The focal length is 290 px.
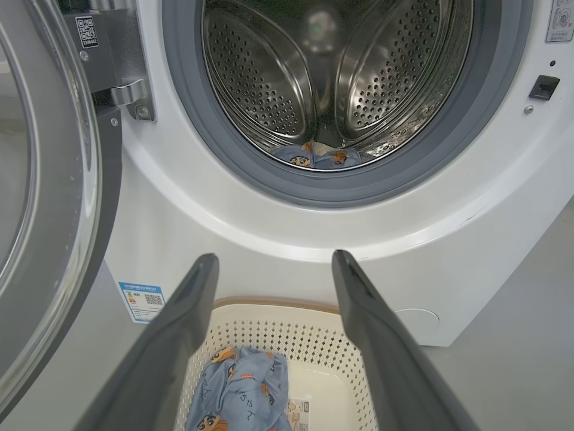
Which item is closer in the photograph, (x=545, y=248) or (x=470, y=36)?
(x=470, y=36)

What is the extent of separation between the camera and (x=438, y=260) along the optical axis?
39.9 cm

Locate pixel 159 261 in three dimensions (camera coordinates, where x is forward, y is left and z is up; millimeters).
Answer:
(408, 180, -65)

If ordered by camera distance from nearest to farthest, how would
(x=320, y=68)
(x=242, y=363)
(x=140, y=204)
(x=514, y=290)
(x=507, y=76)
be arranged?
(x=507, y=76) < (x=140, y=204) < (x=242, y=363) < (x=320, y=68) < (x=514, y=290)

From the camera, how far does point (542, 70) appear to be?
10.56 inches

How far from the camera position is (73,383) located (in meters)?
0.44

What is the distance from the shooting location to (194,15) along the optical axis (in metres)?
0.24

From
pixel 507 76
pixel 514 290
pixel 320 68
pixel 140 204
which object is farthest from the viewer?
pixel 514 290

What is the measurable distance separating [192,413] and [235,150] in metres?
0.35

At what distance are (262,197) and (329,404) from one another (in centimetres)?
34.6

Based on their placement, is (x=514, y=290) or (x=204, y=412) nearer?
(x=204, y=412)

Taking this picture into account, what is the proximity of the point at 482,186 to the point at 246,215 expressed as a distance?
0.29 m

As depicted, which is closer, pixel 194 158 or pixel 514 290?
pixel 194 158

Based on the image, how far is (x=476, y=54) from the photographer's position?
279 mm

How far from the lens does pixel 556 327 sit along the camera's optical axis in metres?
0.62

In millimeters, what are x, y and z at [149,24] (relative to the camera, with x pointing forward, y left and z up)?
(249, 123, 170)

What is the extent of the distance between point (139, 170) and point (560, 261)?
104.7 cm

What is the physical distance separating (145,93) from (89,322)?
456 millimetres

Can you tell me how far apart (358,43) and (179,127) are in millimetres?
394

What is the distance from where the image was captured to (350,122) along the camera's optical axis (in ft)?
2.02

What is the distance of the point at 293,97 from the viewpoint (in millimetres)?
580

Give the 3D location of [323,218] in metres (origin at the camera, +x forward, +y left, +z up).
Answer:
(0.381, -0.045, -0.005)

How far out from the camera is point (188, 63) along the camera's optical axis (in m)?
0.27
